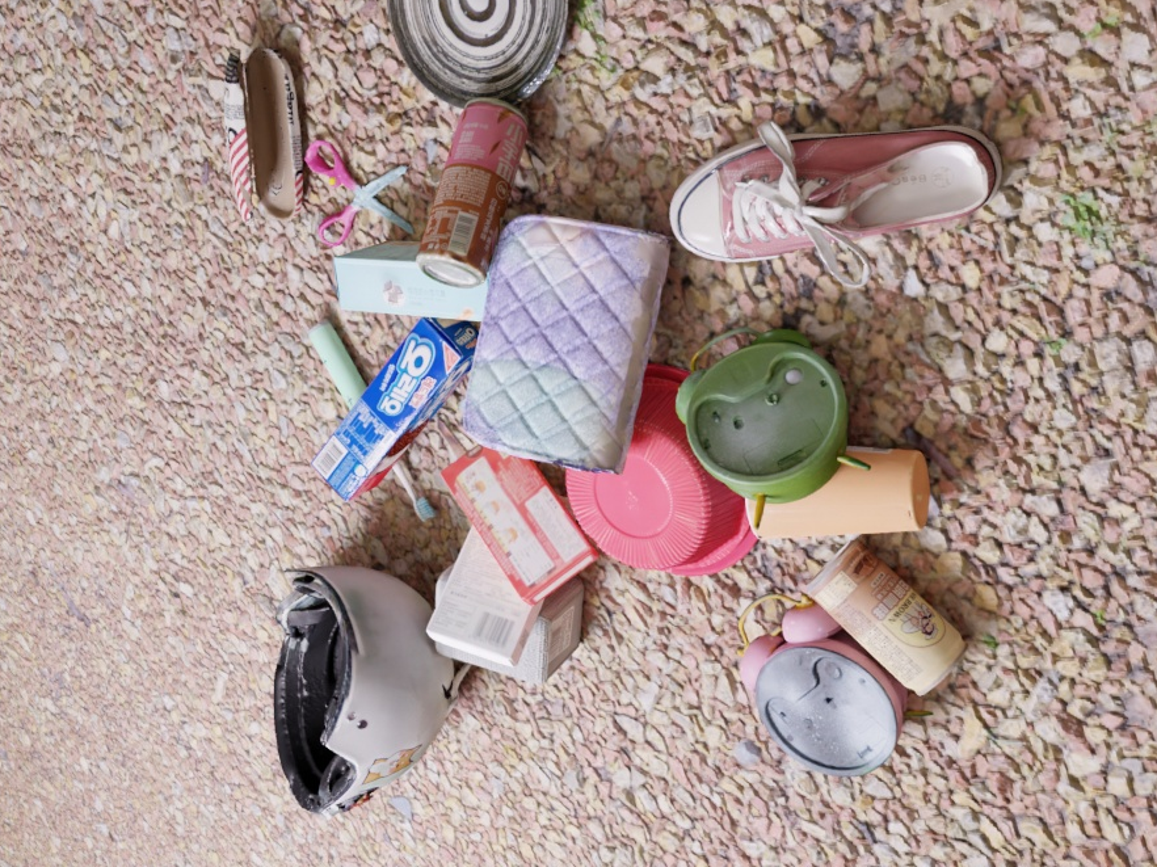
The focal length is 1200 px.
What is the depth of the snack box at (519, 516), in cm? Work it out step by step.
Edge pixels: (468, 453), (560, 586)
Physical span ≈ 14.2 cm
Span in pixels = √((560 - 468)² + (586 - 453)²) = 162 px
Distance = focal length × physical span / span in pixels = 1200 × 14.2 / 162 = 105.2 cm
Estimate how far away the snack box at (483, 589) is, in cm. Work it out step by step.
Edge pixels: (484, 542), (439, 652)
Physical span ≈ 10.6 cm
Span in pixels = √((484 - 439)² + (652 - 542)²) = 119 px
Distance = focal length × physical span / span in pixels = 1200 × 10.6 / 119 = 106.9 cm
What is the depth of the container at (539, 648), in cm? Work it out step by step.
Edge pixels: (434, 591), (584, 591)
Physical span ≈ 14.0 cm
Span in pixels = 584 - 434 = 150 px
Distance = focal length × physical span / span in pixels = 1200 × 14.0 / 150 = 112.0 cm
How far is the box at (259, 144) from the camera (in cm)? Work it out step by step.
Edge pixels: (259, 47), (276, 217)
Physical span ≈ 16.1 cm
Span in pixels = √((276 - 259)² + (217 - 47)²) = 171 px
Distance = focal length × physical span / span in pixels = 1200 × 16.1 / 171 = 113.0 cm
